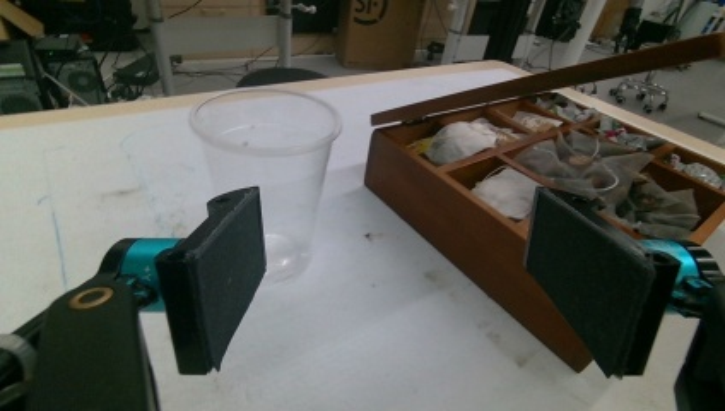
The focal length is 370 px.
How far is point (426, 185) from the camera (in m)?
0.250
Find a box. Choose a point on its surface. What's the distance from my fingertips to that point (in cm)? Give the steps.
Where the fingertips would meet: at (394, 230), depth ≈ 11.4 cm
Box: at (378, 28), depth ≈ 262.5 cm
Ahead = object depth − fingertip depth = 262.5 − 11.4 = 251.1 cm
Right of the fingertips ≈ 10.3 cm
Down from the fingertips ≈ -126.4 cm
Straight-line distance = √(ahead² + right² + down²) = √(251.1² + 10.3² + (-126.4)²) = 281.3 cm
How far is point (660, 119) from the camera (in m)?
2.683
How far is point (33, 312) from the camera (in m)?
0.184
